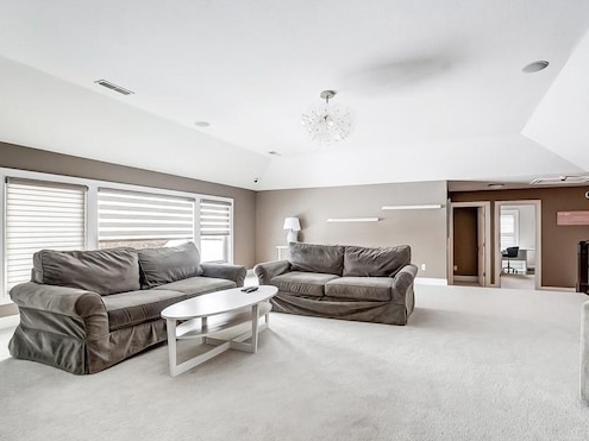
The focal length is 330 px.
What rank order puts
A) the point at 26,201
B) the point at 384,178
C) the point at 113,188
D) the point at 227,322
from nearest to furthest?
the point at 227,322, the point at 26,201, the point at 113,188, the point at 384,178

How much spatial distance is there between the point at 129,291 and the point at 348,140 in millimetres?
3783

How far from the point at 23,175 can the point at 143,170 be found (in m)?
1.60

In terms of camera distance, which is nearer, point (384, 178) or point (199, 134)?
point (199, 134)

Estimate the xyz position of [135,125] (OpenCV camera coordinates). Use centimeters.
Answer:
(-201, -121, 434)

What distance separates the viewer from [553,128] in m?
3.99

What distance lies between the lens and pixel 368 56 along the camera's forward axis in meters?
2.69

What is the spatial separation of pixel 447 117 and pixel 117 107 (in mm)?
4023

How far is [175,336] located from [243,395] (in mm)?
709

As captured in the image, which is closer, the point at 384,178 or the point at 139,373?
the point at 139,373

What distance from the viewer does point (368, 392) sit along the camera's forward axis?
2.13 metres

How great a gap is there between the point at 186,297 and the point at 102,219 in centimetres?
220

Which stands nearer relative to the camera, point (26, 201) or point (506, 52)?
point (506, 52)

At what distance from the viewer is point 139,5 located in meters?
2.16

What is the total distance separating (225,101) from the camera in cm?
378

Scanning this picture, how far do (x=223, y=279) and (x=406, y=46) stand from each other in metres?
3.19

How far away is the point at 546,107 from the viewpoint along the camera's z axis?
359 cm

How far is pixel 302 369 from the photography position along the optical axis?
252cm

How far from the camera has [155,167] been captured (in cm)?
545

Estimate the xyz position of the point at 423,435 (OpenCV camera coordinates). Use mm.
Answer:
(686, 1144, 1663)

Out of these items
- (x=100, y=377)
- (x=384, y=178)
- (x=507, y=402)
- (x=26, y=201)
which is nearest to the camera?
(x=507, y=402)

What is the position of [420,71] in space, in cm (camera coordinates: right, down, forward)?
(117, -136, 291)

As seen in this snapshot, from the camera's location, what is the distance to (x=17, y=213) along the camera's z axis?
3.95 metres
